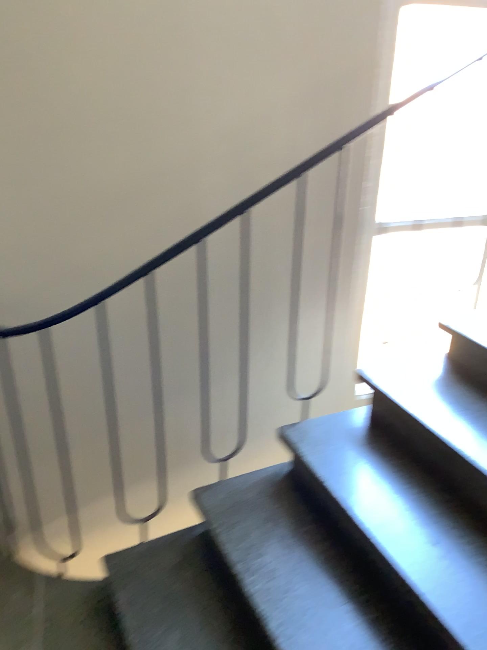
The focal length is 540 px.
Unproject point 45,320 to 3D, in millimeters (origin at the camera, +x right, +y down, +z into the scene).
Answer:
(-526, 5, 1439)

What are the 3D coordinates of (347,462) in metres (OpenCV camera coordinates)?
(0.33, 0.46, 1.71)

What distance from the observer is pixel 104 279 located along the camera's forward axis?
5.97 feet

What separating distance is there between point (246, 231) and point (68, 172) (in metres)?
0.58

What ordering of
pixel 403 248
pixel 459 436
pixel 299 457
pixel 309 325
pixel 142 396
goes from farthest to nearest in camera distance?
pixel 309 325, pixel 142 396, pixel 403 248, pixel 299 457, pixel 459 436

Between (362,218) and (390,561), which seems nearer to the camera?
(390,561)

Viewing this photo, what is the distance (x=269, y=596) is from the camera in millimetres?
1440

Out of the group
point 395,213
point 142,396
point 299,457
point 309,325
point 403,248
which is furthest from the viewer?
point 395,213

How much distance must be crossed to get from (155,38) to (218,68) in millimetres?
211

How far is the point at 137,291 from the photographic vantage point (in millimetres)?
1881

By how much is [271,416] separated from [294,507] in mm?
593

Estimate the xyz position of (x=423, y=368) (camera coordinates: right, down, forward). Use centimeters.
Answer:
(66, 18, 195)

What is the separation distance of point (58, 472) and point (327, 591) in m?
1.12

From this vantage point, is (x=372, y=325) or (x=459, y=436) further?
(x=372, y=325)

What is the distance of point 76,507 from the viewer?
2.15m

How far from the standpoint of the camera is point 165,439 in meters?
2.16

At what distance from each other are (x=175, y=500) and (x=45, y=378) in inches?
31.5

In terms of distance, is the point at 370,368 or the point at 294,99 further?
the point at 370,368

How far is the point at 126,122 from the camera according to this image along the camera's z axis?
166cm

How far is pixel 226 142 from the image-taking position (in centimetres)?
179

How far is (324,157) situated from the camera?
66.3 inches

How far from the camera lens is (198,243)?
1.85m

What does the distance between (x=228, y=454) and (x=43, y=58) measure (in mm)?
1610
